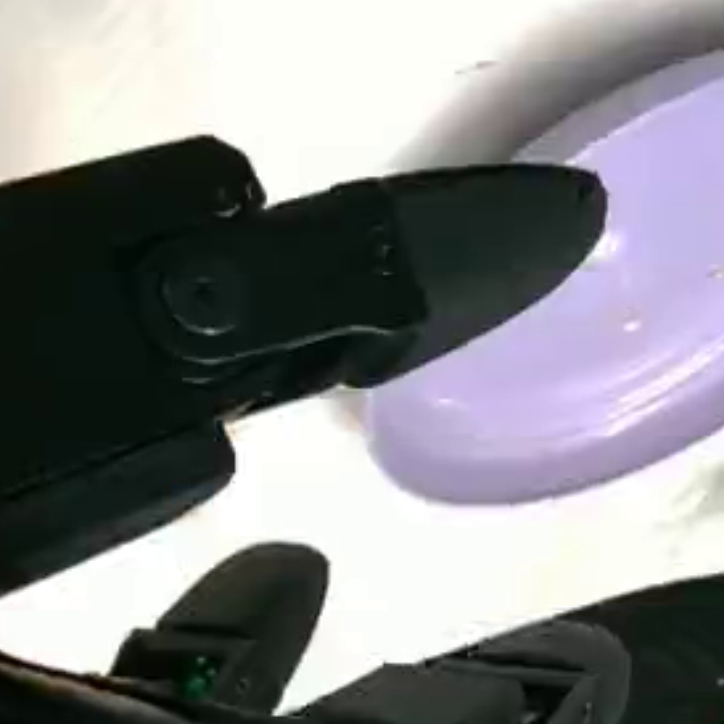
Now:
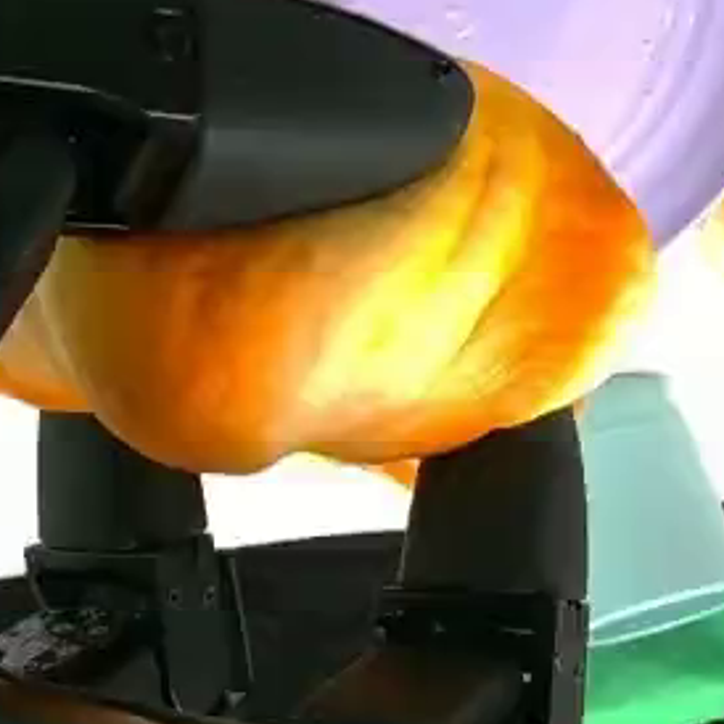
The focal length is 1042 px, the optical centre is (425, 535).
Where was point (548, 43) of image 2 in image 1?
out of view
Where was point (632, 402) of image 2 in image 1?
out of view
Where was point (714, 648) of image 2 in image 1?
out of view
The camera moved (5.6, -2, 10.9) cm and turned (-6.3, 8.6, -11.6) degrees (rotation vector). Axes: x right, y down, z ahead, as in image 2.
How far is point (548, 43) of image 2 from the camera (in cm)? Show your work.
Same point in image 1: out of view, so can't triangulate
Depth ≈ 21.5 cm
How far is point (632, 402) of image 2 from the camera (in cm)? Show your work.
Same point in image 1: out of view, so can't triangulate
Depth ≈ 41.6 cm
